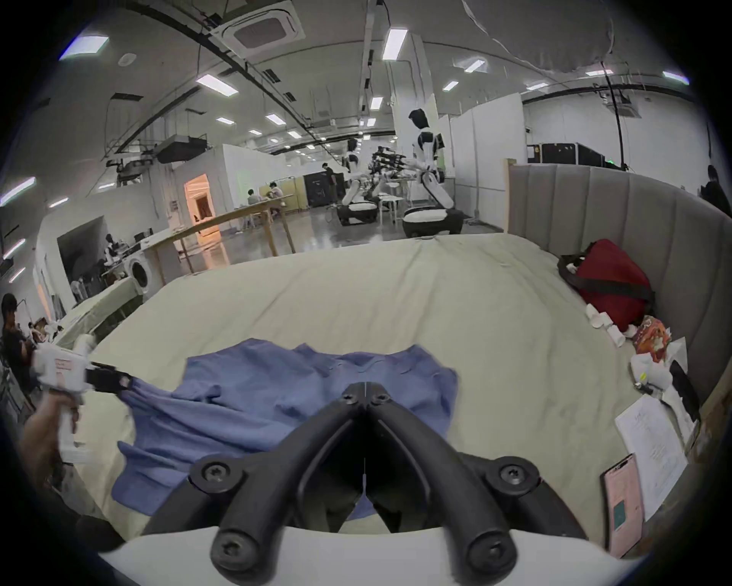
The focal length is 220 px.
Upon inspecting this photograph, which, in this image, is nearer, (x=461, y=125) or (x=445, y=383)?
(x=445, y=383)

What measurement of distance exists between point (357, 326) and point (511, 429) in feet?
1.091

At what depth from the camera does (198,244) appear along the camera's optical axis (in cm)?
557.7

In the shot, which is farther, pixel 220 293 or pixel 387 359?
pixel 220 293

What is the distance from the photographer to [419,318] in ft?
1.425

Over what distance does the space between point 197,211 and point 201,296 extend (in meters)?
7.919

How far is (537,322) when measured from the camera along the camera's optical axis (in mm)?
351

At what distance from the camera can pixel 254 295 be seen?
64.3cm

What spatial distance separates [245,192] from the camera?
6.112 meters

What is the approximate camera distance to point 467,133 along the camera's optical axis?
2453 mm

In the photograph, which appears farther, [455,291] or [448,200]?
[448,200]

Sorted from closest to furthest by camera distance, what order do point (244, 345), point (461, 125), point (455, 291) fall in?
point (244, 345) → point (455, 291) → point (461, 125)

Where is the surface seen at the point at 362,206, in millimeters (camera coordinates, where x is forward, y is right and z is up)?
(3502, -57, 1469)

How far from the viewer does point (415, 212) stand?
2310 mm

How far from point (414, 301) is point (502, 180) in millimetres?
2697

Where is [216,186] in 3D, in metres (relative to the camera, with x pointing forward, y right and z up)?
(5.321, -4.814, 3.421)

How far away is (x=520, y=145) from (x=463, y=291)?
8.001 ft

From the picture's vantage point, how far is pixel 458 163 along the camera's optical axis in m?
3.020

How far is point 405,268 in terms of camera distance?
66.4 cm

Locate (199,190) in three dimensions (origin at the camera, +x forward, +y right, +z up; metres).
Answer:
(5.404, -5.715, 3.526)

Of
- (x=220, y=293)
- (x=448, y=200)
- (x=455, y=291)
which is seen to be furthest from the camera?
(x=448, y=200)

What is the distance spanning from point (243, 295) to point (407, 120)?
5.918 meters

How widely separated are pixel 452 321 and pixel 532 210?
697 millimetres
